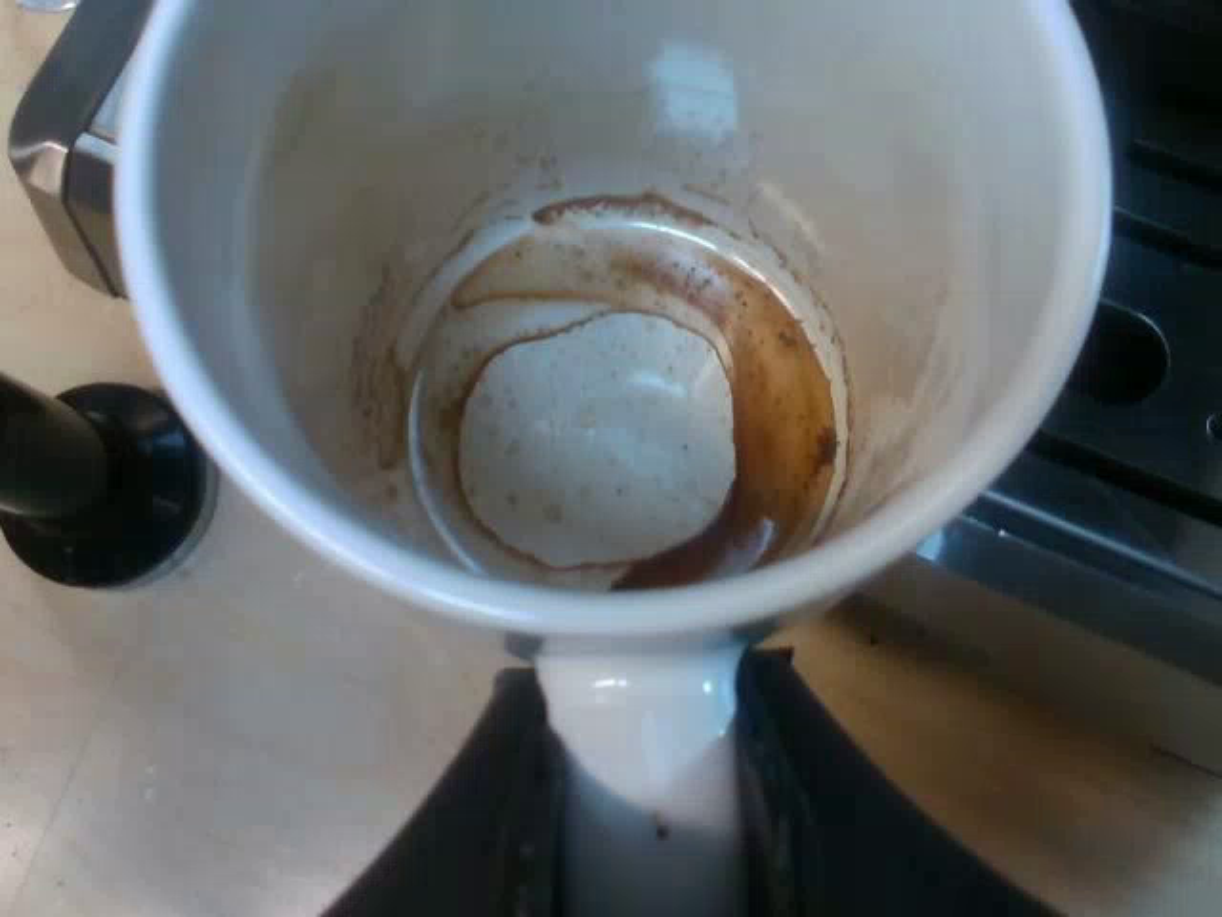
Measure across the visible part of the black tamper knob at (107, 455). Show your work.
Actual size ~ 4.9 cm
Endpoints: (107, 384), (107, 585)
Size in the image = 585 - 384 = 201 px
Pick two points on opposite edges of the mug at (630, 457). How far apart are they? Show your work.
Actual size ~ 6.0 cm
Endpoints: (214, 457), (1011, 457)
Size in the image = 1011 - 214 = 797 px
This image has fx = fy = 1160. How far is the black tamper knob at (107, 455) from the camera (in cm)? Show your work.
Depth = focal length * actual size / size in the image = 1160 * 4.9 / 201 = 28.3 cm
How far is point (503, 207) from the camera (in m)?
0.151
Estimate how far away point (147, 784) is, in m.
0.272
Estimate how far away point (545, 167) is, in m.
0.148
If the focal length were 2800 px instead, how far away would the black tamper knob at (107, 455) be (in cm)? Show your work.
Depth = focal length * actual size / size in the image = 2800 * 4.9 / 201 = 68.3 cm
